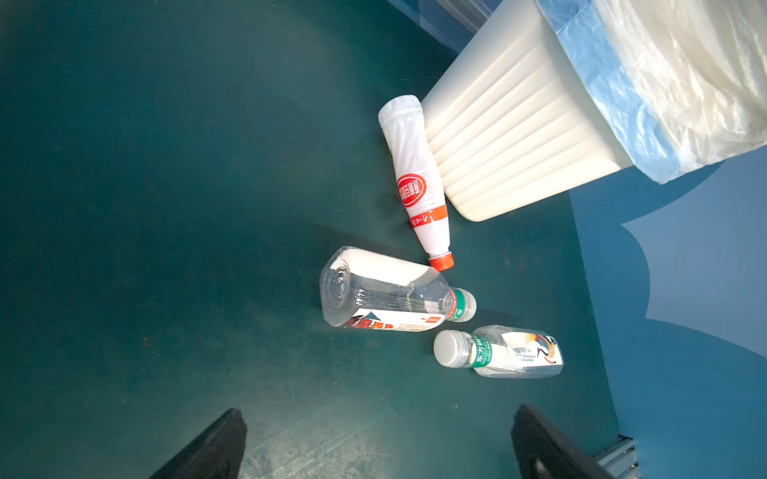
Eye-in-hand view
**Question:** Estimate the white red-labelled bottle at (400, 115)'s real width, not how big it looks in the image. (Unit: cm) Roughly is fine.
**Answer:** 5

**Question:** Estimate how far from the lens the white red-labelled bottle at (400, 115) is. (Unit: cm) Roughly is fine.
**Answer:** 31

